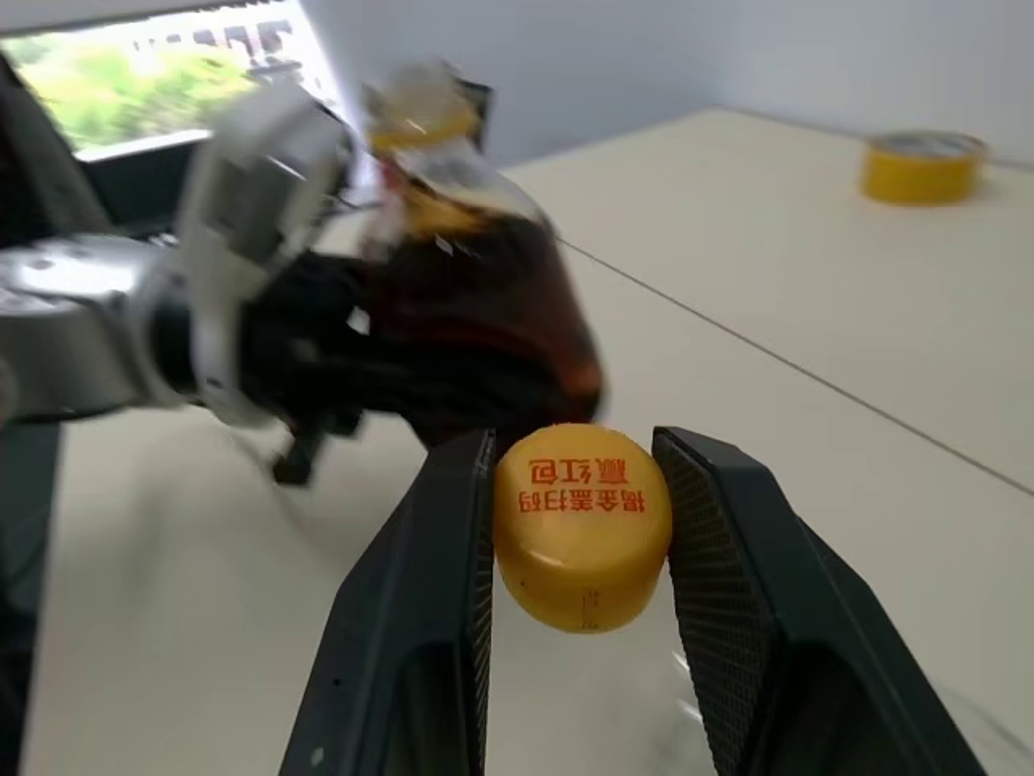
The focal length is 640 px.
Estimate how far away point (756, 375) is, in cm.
36.4
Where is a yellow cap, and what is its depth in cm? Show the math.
Pixel: (582, 521)
Edges: (583, 424), (583, 632)
Size in the image = 632 - 424 = 208 px
Physical size ~ 2.9 cm
Depth = focal length * physical size / size in the image = 640 * 2.9 / 208 = 8.9 cm
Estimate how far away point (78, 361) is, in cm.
22.5
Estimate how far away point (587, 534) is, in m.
0.083
